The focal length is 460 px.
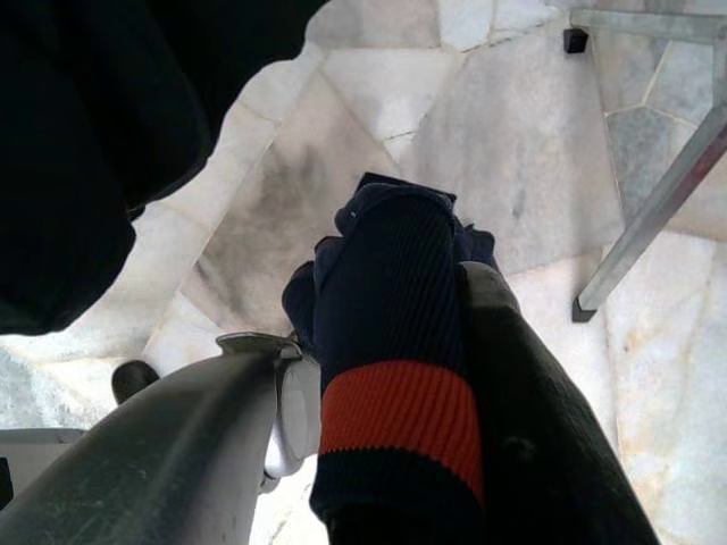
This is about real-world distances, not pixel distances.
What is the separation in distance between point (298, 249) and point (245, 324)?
13.2 cm

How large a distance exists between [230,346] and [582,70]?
0.607 metres

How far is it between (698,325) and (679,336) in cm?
2.9

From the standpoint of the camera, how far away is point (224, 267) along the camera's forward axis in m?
0.663

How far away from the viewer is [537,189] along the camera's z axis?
64.3 cm

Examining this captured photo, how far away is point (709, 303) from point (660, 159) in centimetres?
21.2

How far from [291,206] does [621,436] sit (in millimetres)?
573

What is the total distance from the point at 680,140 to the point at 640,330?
27.0 centimetres

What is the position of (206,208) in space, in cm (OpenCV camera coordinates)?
(-22.8, -8.5, 66.2)

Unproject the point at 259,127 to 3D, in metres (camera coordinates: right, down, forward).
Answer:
(-0.150, -0.199, 0.656)

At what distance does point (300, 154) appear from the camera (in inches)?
25.78

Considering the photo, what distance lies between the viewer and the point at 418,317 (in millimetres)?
69

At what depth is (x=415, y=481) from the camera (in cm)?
6.6

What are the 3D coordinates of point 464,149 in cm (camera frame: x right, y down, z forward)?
(14.0, -16.6, 64.6)

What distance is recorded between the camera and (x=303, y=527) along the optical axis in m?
0.673

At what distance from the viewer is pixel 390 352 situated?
0.066 metres

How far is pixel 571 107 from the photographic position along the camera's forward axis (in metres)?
0.638

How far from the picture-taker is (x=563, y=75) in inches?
25.10
